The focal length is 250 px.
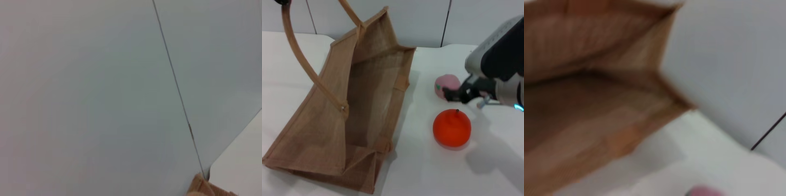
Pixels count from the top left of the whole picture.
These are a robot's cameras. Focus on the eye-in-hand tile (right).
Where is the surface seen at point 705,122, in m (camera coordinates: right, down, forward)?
(0.084, 0.043, 0.443)

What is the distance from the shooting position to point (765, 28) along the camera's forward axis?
35.6 cm

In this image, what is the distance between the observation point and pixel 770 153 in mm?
410

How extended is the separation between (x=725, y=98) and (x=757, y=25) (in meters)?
0.135

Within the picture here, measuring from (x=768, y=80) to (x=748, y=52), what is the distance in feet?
0.166

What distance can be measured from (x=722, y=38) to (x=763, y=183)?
235 millimetres

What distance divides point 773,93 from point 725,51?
0.100 meters

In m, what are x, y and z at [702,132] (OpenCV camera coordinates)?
(0.075, 0.059, 0.421)

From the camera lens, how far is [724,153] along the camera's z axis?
40.2cm

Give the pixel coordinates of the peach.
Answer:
[704,191]

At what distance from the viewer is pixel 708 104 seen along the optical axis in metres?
0.467

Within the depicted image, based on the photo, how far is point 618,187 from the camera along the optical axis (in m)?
0.317

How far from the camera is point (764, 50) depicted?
369mm

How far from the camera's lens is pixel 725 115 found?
0.451 metres

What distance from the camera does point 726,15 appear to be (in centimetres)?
38.5
